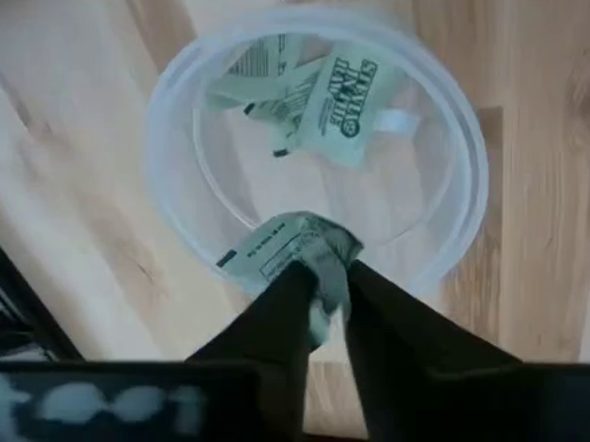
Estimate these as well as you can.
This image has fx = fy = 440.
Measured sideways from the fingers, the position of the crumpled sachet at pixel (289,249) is 10 mm to the left.
